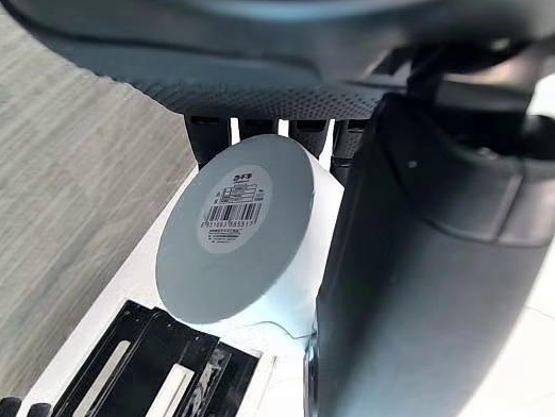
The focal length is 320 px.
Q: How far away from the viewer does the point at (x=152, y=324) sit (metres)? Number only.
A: 0.973
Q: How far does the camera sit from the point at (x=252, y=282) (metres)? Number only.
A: 0.081
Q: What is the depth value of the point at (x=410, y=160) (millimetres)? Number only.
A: 44
